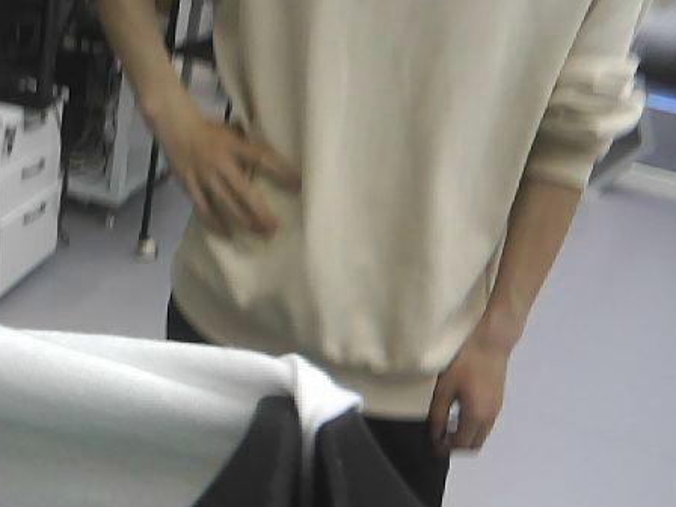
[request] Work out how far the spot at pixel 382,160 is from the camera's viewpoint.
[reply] 28.5 inches
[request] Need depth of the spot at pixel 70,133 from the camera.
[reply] 103.5 inches
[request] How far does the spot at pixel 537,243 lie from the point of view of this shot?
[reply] 31.0 inches
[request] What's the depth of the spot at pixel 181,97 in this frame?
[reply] 30.6 inches
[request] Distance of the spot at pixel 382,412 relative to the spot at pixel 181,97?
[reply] 15.7 inches
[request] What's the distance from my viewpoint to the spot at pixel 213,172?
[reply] 29.4 inches
